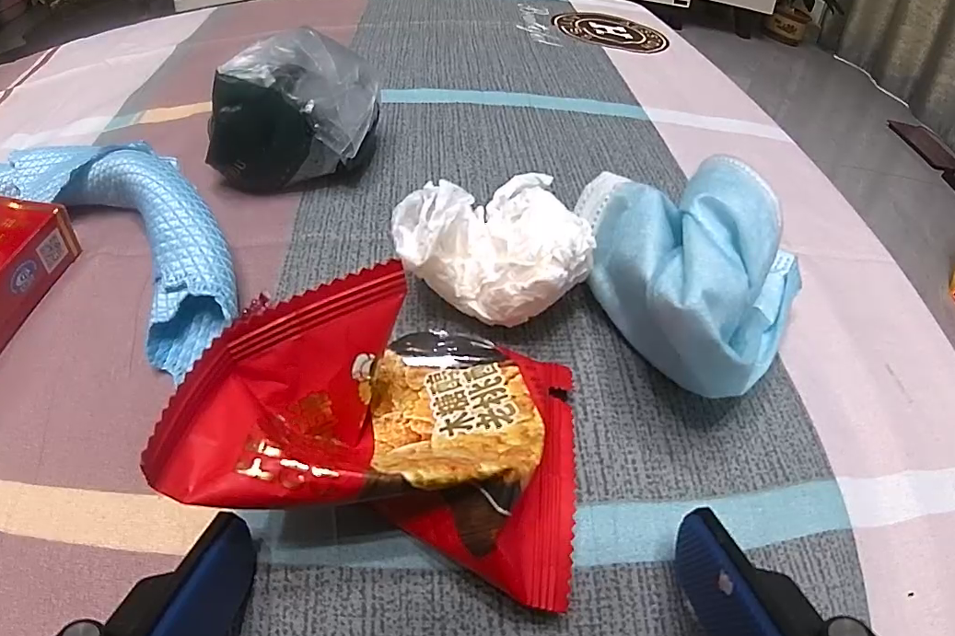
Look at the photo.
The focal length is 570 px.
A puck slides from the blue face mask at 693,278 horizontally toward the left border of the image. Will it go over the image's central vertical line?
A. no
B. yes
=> B
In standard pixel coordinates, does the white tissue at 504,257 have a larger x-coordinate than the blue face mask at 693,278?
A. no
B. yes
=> A
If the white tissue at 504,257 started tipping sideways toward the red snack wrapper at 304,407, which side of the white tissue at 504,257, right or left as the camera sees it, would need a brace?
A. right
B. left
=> B
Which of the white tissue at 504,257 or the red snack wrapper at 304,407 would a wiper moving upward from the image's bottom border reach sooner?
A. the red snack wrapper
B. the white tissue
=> A
